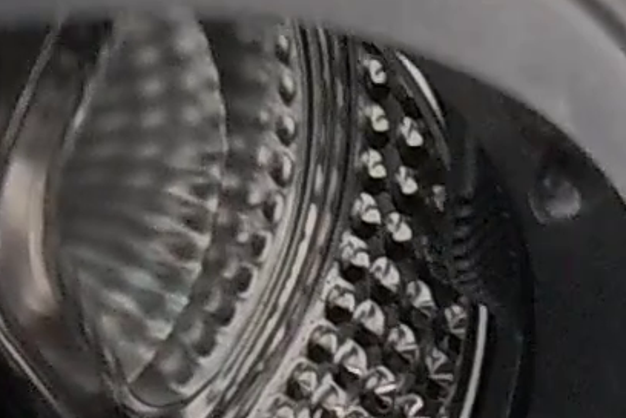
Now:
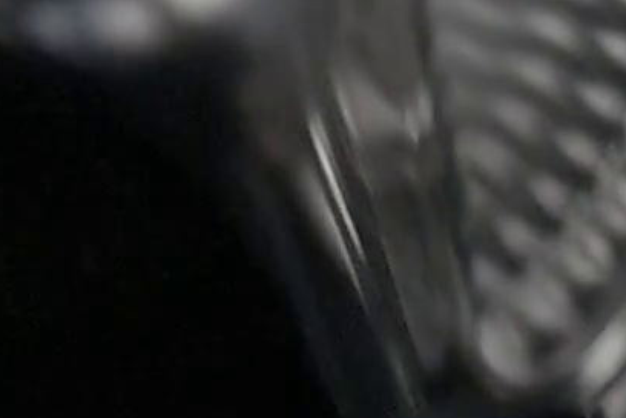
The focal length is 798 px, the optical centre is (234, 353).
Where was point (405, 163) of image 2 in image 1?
[52, 322]
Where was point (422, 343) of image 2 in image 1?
[81, 402]
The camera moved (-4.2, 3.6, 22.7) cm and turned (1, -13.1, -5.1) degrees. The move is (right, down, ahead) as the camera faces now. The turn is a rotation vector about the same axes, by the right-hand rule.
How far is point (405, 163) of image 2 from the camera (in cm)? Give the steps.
Same point in image 1: (52, 322)
Lens distortion: small
Without the rotation = (52, 322) rotated by (-1, 13.1, 5.1) degrees = (240, 329)
Parallax in y = 329 - 163 = 166 px
Pixels from centre = 329 - 353 = -24 px
Depth = (focal length * move down - pixels from centre * move ahead) / parallax = (798 * 3.6 - (-24) * 22.7) / 166 = (2872.8 - (-544.8)) / 166 = 3417.6 / 166 = 20.6 cm
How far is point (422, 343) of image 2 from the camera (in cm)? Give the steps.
Same point in image 1: (81, 402)
Lens distortion: small
Without the rotation = (81, 402) rotated by (-1, 13.1, 5.1) degrees = (261, 410)
Parallax in x = 261 - 422 = -161 px
Pixels from centre = 261 - 234 = 27 px
Depth = (focal length * move right - pixels from centre * move ahead) / parallax = (798 * (-4.2) - 27 * 22.7) / (-161) = (-3351.6 - 612.9) / (-161) = -3964.5 / (-161) = 24.6 cm
